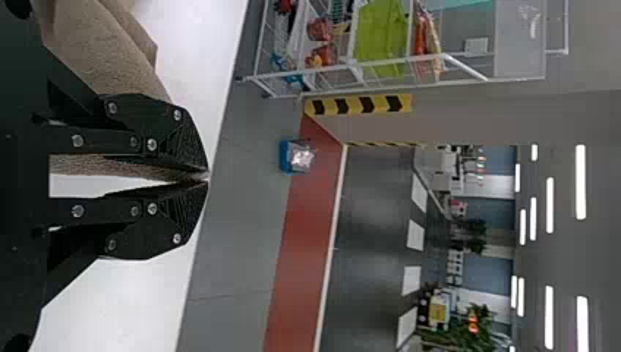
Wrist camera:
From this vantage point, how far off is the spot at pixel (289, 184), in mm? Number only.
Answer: 2293
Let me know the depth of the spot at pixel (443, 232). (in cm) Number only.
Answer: 1157.0
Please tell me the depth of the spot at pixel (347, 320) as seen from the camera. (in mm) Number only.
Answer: 3494
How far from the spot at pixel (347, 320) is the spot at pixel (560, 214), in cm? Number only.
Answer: 540.3
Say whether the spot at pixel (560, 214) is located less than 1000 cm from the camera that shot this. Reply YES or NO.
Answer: YES.
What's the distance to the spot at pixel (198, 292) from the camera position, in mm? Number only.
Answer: 1579
